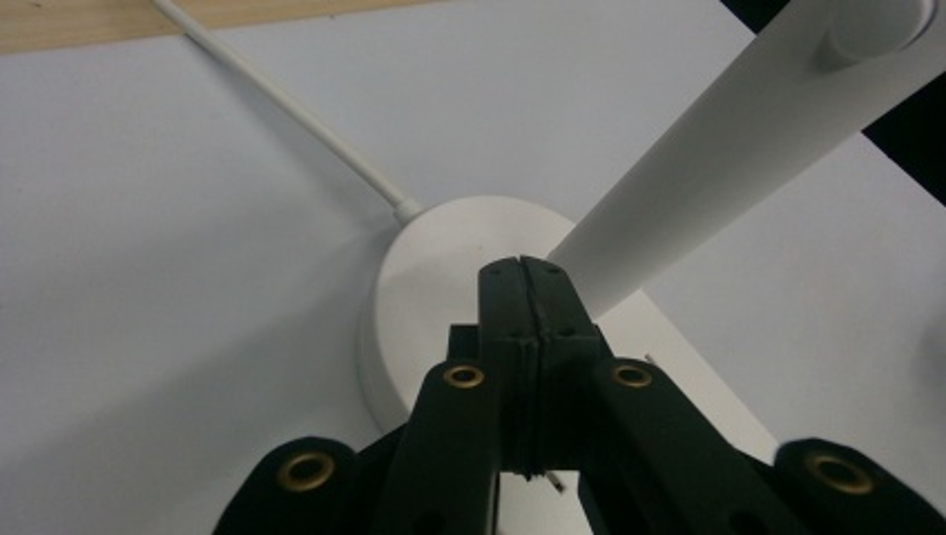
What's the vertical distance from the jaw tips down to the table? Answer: Approximately 2.6 inches.
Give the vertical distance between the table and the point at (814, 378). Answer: Approximately 0.0 inches.
